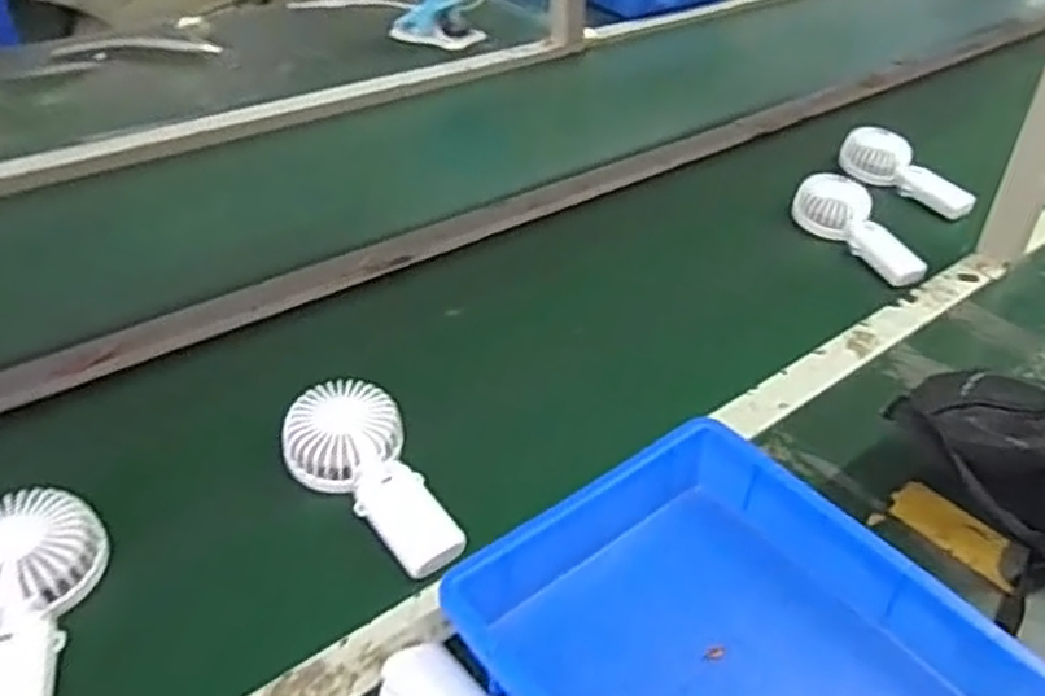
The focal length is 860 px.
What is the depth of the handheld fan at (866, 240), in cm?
97.9
